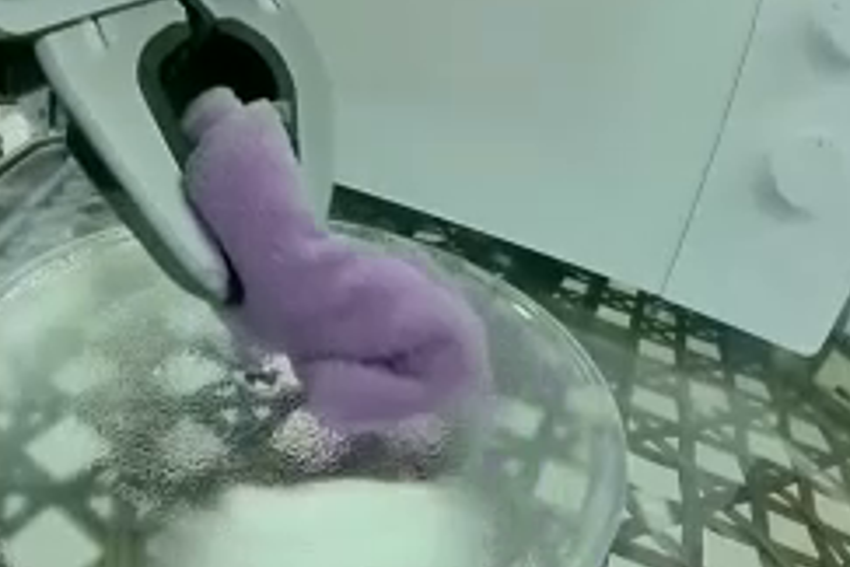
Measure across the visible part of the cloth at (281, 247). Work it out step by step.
True size ≈ 11.0 cm
Edges: (190, 156), (444, 411)
Size in the image = √((444 − 190)² + (411 − 156)²) = 360 px
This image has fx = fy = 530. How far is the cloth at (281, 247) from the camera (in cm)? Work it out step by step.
Distance from the camera = focal length × true size ÷ size in the image = 530 × 11.0 ÷ 360 = 16.2 cm
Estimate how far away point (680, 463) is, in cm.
20.9
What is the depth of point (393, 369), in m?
0.15
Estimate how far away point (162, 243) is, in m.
0.15
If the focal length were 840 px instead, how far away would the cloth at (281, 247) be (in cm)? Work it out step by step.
Distance from the camera = focal length × true size ÷ size in the image = 840 × 11.0 ÷ 360 = 25.7 cm
